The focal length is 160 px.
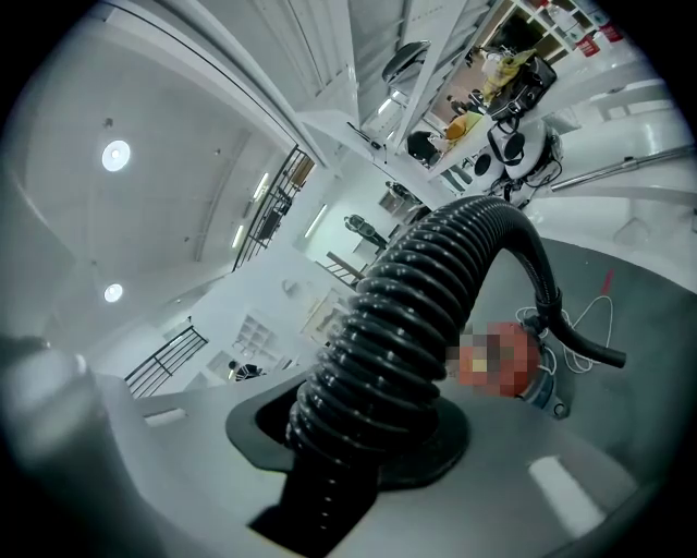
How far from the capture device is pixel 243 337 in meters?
3.435

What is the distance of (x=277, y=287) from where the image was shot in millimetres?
3190

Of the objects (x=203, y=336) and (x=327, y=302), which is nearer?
(x=327, y=302)

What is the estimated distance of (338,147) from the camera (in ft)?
11.364

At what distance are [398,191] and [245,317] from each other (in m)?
4.987

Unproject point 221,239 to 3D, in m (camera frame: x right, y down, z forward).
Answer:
(-4.609, -1.623, 5.014)

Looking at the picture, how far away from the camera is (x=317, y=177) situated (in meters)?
3.938

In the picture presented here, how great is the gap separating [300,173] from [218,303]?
12.927 ft

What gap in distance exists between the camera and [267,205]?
163.15 inches

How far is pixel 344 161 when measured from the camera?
432.7 centimetres

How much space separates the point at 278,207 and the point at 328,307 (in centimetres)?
327.0

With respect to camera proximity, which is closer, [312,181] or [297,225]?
[312,181]

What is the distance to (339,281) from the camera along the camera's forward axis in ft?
10.140

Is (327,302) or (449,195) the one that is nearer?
(449,195)

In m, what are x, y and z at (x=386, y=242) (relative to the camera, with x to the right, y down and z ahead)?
(1.087, -1.197, 4.622)

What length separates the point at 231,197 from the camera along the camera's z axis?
450.4cm

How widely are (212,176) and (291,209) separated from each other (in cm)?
277.3

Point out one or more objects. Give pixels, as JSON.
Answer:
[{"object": "hose", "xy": [435, 282]}]
